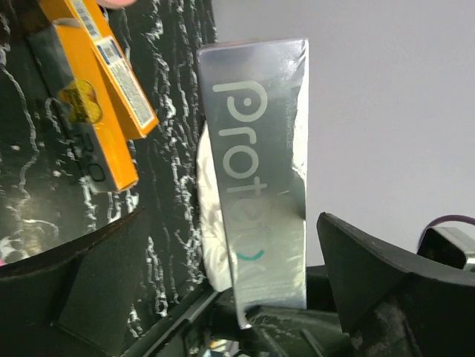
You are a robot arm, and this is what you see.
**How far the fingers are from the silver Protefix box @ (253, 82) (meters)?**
0.068 m

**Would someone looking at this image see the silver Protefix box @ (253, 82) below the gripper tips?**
no

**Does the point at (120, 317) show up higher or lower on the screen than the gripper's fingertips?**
lower

